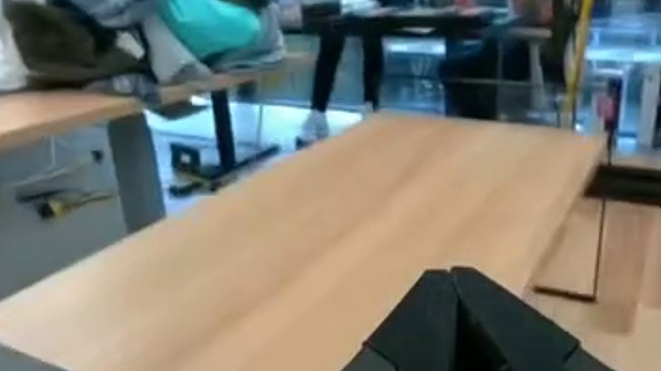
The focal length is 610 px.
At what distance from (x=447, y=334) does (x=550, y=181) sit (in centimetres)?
31.8

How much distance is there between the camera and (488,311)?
3.24 inches

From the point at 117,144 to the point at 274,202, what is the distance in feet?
4.539

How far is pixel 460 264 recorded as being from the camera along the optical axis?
27.6 cm

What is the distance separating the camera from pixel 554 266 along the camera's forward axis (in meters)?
0.576

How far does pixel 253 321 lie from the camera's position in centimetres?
24.3

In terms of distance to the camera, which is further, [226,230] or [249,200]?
[249,200]

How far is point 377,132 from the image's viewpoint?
48.8 cm

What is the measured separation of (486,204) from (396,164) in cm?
8.8

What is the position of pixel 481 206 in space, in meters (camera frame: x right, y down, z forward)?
(0.085, 0.012, 0.337)

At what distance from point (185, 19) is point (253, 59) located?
23.5cm

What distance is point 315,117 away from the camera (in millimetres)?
3693

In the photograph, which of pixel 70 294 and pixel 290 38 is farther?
pixel 290 38

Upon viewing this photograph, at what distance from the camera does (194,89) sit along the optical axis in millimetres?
1311

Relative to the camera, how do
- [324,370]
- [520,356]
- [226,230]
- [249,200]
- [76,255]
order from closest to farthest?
[520,356], [324,370], [226,230], [249,200], [76,255]

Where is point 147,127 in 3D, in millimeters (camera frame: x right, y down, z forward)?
(-471, -151, 1625)

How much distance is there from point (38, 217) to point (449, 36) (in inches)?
80.69

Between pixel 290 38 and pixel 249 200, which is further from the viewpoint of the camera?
pixel 290 38

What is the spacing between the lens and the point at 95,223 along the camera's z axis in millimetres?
2833

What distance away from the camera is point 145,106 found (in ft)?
4.046

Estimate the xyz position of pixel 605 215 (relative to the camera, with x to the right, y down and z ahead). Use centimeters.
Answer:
(31.6, 3.5, 67.4)

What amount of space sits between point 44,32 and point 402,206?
3.616 ft

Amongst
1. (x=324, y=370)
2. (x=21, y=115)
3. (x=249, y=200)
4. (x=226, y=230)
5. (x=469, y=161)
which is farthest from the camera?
(x=21, y=115)
